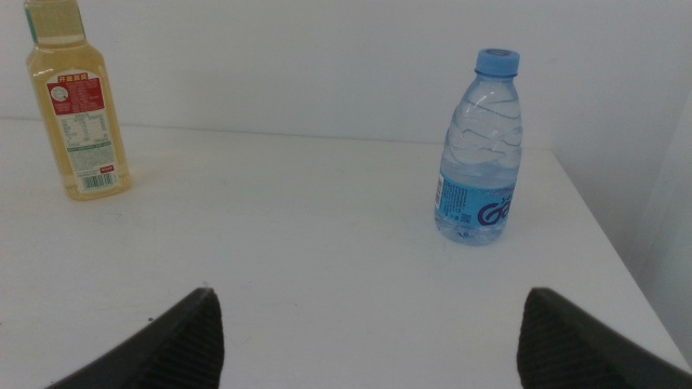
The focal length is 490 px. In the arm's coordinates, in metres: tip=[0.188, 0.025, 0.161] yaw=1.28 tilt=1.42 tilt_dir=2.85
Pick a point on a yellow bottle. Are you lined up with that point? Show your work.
Yellow bottle: pixel (79, 108)
Going straight down, the gripper lands: below the picture
Gap right in the picture: about -0.241 m
Gap up in the picture: about 0.325 m
Picture right, in the arm's axes = (cos(yaw), sin(yaw)) = (cos(1.28), sin(1.28)) = (0.287, 0.958)
Picture up, in the arm's axes = (-sin(yaw), cos(yaw)) = (-0.958, 0.287)
Move = gap right * picture right + gap up * picture up = -0.241 * (0.287, 0.958) + 0.325 * (-0.958, 0.287) = (-0.381, -0.138) m
Target = tip + move = (0.188, 0.025) + (-0.381, -0.138) = (-0.193, -0.113) m
Length of the move = sqrt((-0.381)^2 + (-0.138)^2) = 0.405 m
Lined up (within 0.02 m)? 0.405 >= 0.02, so no
